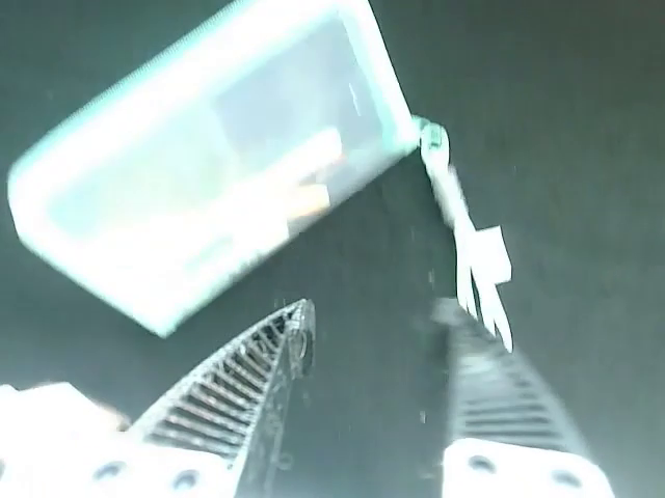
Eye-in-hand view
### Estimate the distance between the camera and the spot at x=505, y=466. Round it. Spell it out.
Eight centimetres.

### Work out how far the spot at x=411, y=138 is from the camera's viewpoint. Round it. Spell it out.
Thirty-six centimetres.

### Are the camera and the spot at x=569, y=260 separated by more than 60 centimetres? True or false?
False.

